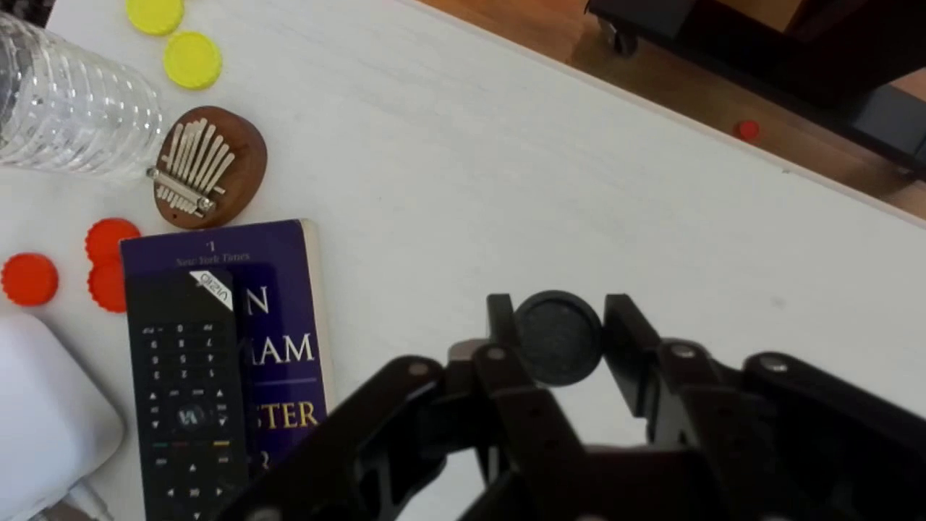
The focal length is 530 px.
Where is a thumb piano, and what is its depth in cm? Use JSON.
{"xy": [239, 166], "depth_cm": 28.7}
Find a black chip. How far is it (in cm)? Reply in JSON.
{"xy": [556, 339], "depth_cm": 17.1}
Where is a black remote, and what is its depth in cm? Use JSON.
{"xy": [181, 390], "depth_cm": 27.0}
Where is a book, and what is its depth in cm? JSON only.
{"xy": [289, 361], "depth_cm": 28.0}
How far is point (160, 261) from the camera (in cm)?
28.1
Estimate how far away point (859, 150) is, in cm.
85.3
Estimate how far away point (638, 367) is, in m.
0.137
